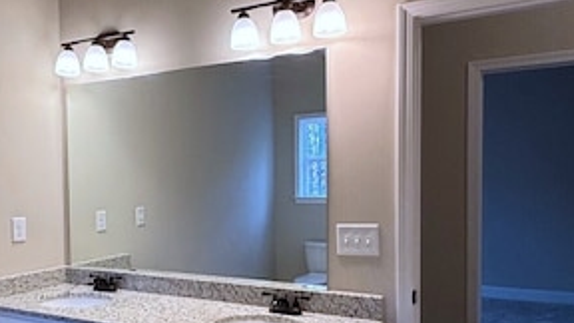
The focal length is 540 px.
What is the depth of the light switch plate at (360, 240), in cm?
219.3
